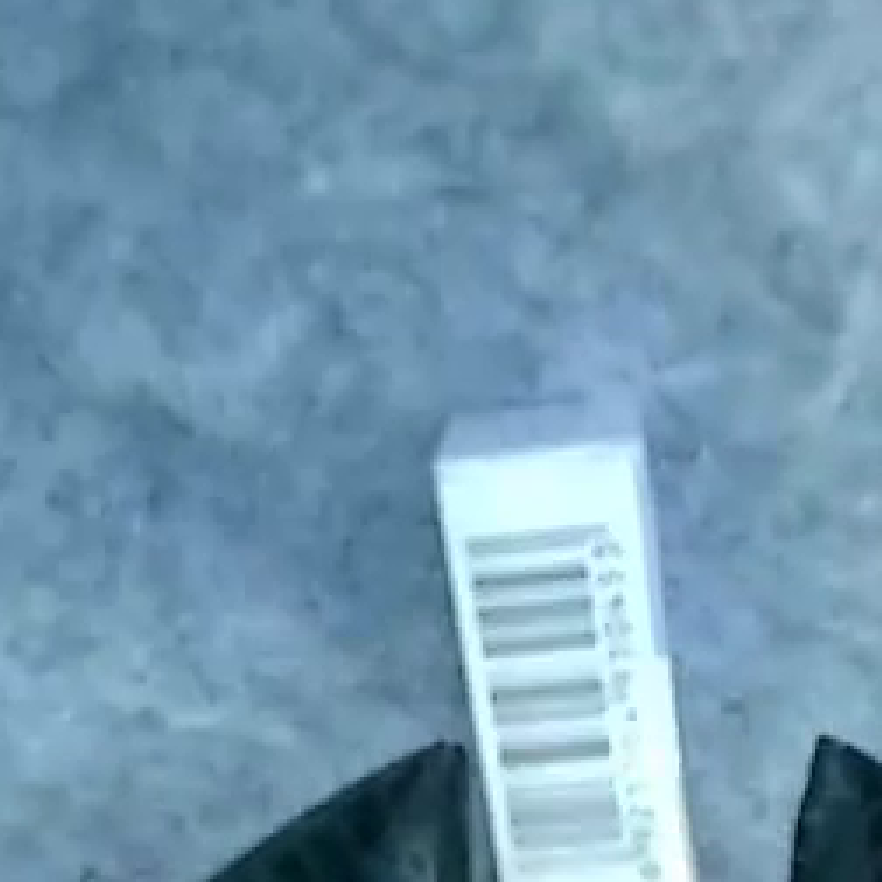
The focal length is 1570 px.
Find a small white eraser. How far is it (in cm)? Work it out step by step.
Location: (575, 775)
Edge pixels: (479, 790), (681, 764)
Apparent size = sqrt((681 - 479)**2 + (790 - 764)**2) = 204 px
Physical size ~ 1.6 cm
Depth = focal length * physical size / apparent size = 1570 * 1.6 / 204 = 12.3 cm
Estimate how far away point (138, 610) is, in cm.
13.4
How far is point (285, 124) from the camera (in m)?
0.122
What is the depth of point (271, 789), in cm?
13.9
